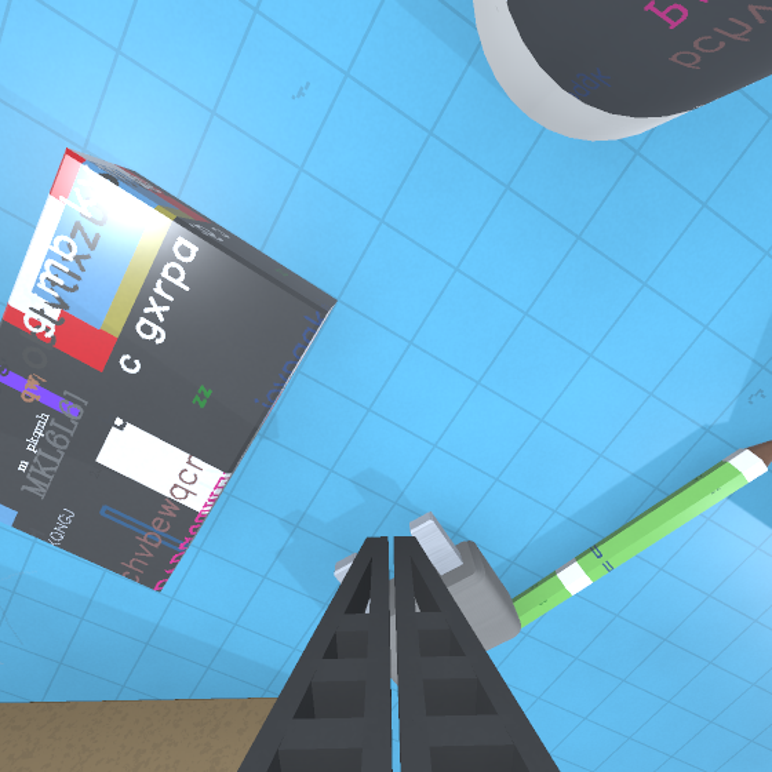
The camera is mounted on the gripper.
[request] How far does the hand need to go straight ahead to be even with the surface at x=531, y=236? [mm]
[reply] Approx. 20 mm
[request] Figure out the three-component gripper-frame offset to the box at x=138, y=368. [mm]
[reply] Left: 45 mm; up: 40 mm; back: 2 mm
[request] Describe the move, relative to the hand, that would put the fingertips at the surface at x=531, y=658. [mm]
[reply] Right: 43 mm; down: 56 mm; forward: 21 mm
[request] Give me the in-plane correction for aiming the gripper at the surface at x=396, y=14. [mm]
[reply] Right: 1 mm; up: 101 mm
[request] Lining up with the surface at x=531, y=236 — what's the left/right and up/down move for the gripper? [mm]
[reply] Right: 30 mm; up: 63 mm
[request] How far laterally do the gripper fingers have to travel to be aligned with the pencil at x=644, y=531? [mm]
[reply] Right: 64 mm
